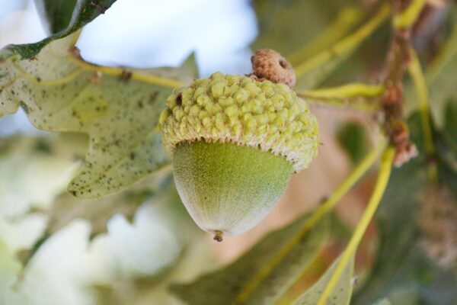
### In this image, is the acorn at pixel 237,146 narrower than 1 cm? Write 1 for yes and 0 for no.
0

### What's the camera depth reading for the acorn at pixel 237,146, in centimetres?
12.5 cm

